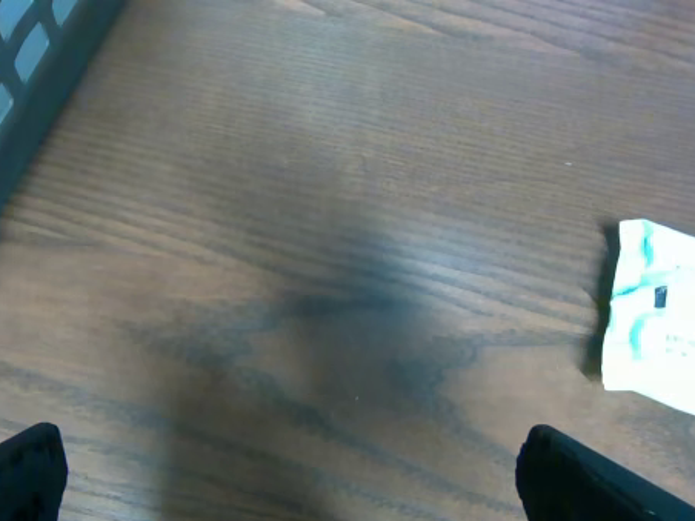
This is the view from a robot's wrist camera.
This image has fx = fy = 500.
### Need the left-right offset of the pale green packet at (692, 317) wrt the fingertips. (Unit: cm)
right: 17.6 centimeters

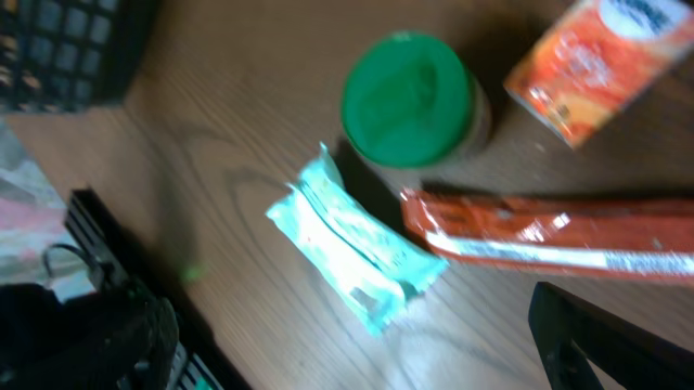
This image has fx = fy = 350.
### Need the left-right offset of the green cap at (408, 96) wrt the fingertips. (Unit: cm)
right: 3.0 centimeters

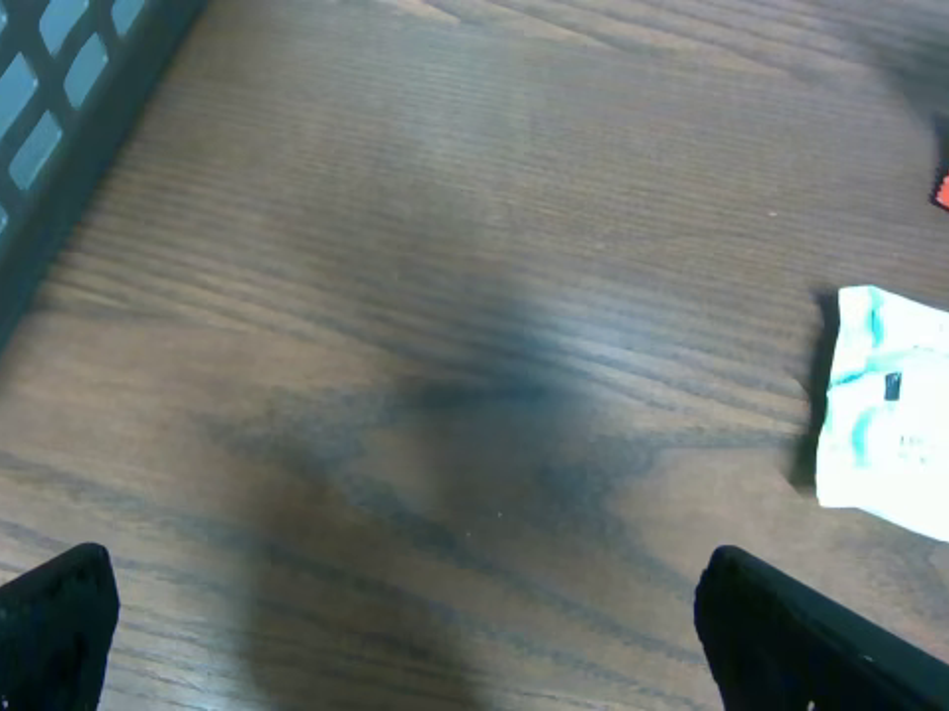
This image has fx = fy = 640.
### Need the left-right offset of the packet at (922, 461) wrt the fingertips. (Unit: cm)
right: 17.0 centimeters

